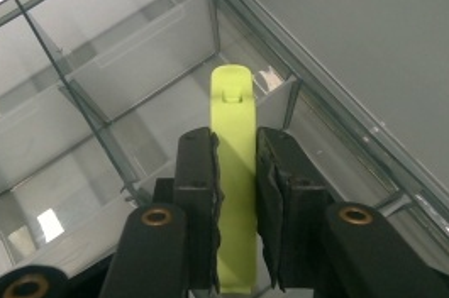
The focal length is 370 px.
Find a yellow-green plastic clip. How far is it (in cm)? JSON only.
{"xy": [232, 178], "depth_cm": 9.3}
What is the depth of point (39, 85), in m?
0.179
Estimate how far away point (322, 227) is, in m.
0.070
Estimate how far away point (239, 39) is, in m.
0.160
